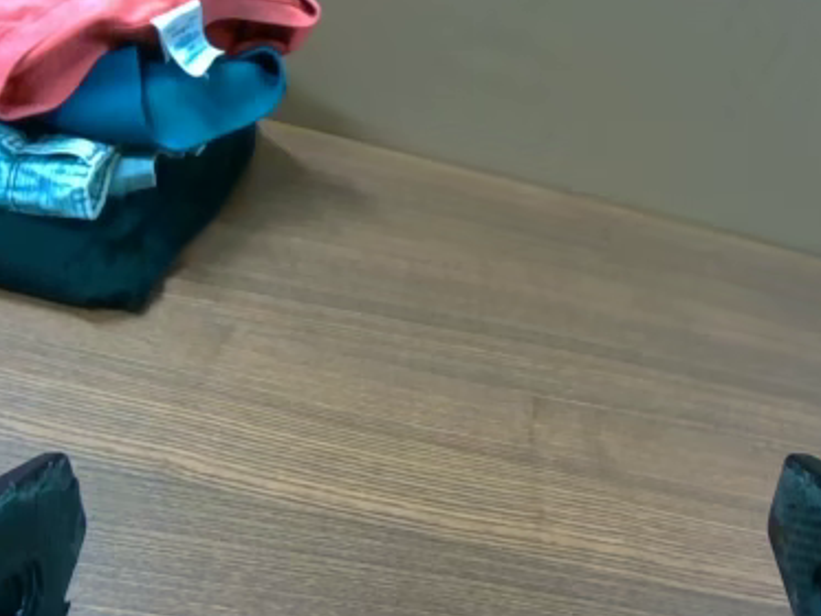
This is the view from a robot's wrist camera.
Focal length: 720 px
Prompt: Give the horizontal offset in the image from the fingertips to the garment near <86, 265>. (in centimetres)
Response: left: 17.2

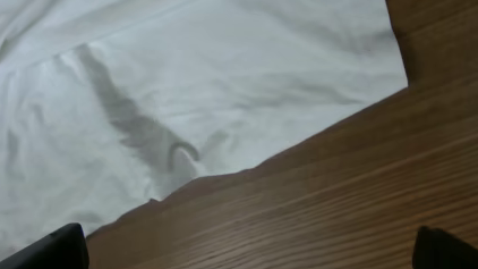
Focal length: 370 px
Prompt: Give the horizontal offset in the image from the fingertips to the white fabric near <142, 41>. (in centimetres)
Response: left: 9.7

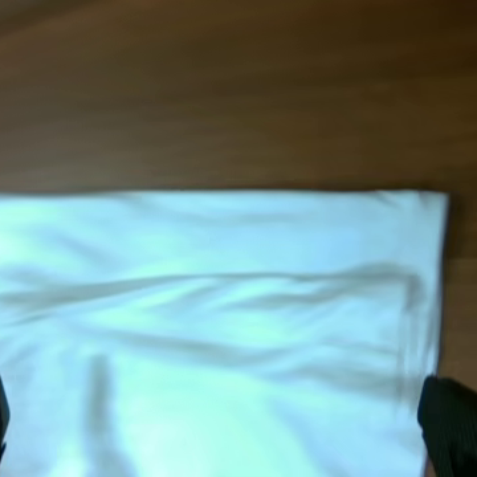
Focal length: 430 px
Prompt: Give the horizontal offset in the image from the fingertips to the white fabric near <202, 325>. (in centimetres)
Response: left: 1.7

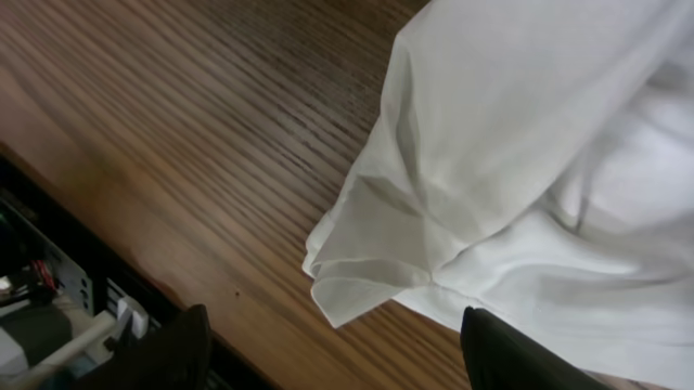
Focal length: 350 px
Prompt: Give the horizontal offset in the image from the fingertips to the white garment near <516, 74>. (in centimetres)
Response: right: 5.3

